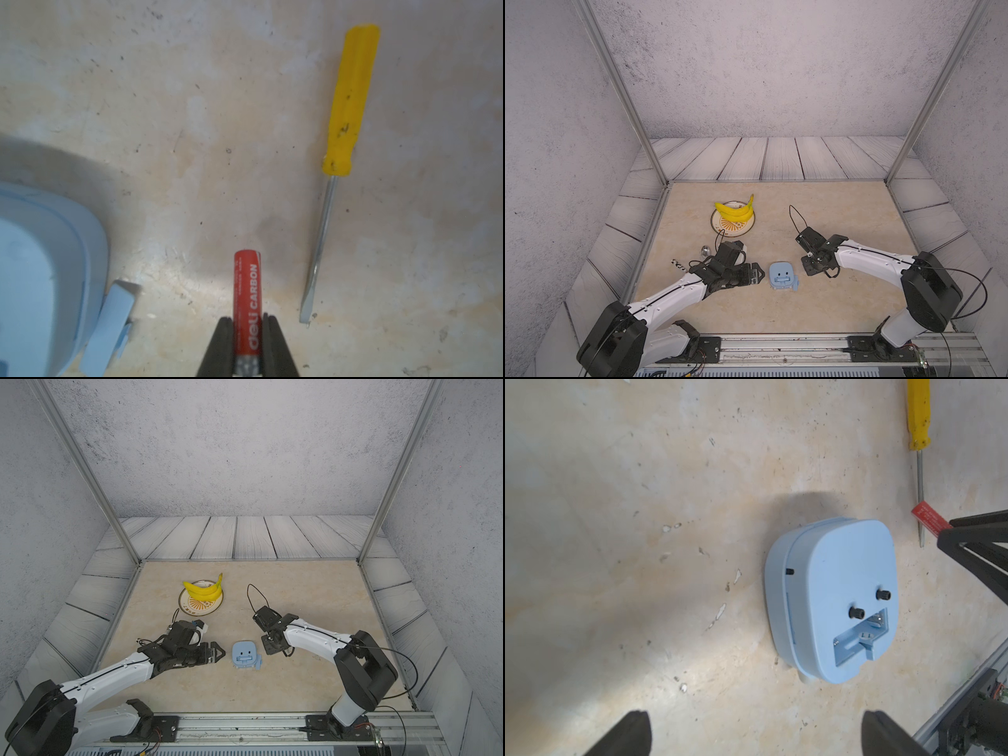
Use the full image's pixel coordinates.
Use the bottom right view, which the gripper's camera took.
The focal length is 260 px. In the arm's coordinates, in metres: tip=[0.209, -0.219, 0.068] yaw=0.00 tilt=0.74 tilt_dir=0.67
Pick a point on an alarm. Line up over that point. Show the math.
Alarm: pixel (831, 572)
Spot straight below the gripper: (686, 666)
Gap right in the picture: about 0.067 m
Gap up in the picture: about 0.047 m
Picture right, in the arm's axes = (cos(yaw), sin(yaw)) = (cos(0.00), sin(0.00)) = (1.000, 0.000)
Picture up, in the arm's axes = (-sin(yaw), cos(yaw)) = (0.000, 1.000)
Move = gap right * picture right + gap up * picture up = 0.067 * (1.000, 0.000) + 0.047 * (0.000, 1.000) = (0.067, 0.047) m
Target = tip + move = (0.209, -0.219) + (0.067, 0.047) = (0.276, -0.172) m
Length of the move = sqrt(0.067^2 + 0.047^2) = 0.082 m
Lined up before the move (within 0.02 m)? 0.082 >= 0.02, so no
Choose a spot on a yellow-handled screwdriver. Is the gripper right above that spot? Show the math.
Yellow-handled screwdriver: pixel (918, 402)
Spot straight below the gripper: (686, 666)
Gap right in the picture: about 0.211 m
Gap up in the picture: about 0.185 m
Picture right, in the arm's axes = (cos(yaw), sin(yaw)) = (cos(0.00), sin(0.00)) = (1.000, 0.000)
Picture up, in the arm's axes = (-sin(yaw), cos(yaw)) = (0.000, 1.000)
Move = gap right * picture right + gap up * picture up = 0.211 * (1.000, 0.000) + 0.185 * (0.000, 1.000) = (0.211, 0.185) m
Target = tip + move = (0.209, -0.219) + (0.211, 0.185) = (0.420, -0.034) m
Length of the move = sqrt(0.211^2 + 0.185^2) = 0.281 m
Lined up (within 0.02 m)? 0.281 >= 0.02, so no
